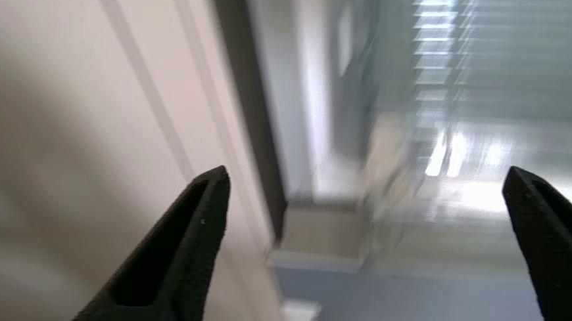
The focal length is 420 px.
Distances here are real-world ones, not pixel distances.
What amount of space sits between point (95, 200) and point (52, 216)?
3.41 inches

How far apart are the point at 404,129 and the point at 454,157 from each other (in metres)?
0.05

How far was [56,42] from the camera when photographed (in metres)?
0.35

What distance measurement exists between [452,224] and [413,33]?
0.573 ft

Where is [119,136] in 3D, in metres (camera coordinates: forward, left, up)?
(0.421, 0.154, 0.022)

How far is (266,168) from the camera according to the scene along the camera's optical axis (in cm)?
43.7

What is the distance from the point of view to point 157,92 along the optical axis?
0.37 m

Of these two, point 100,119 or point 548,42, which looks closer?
point 548,42

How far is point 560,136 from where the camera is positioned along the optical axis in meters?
0.34

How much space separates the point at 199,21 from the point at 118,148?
18.2cm

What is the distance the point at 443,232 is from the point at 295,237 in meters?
0.13

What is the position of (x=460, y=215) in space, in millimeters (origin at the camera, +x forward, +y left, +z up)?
(375, -161, -50)

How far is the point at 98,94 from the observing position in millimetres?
382

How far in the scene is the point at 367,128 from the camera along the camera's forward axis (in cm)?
35.2

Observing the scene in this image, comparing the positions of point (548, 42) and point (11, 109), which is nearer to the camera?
point (548, 42)

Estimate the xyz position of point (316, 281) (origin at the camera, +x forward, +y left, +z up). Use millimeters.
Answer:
(398, -30, -116)

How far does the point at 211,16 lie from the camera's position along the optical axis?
1.008ft

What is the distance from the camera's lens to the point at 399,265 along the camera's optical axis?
354 millimetres

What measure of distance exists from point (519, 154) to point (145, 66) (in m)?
0.31

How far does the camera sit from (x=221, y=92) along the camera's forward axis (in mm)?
358
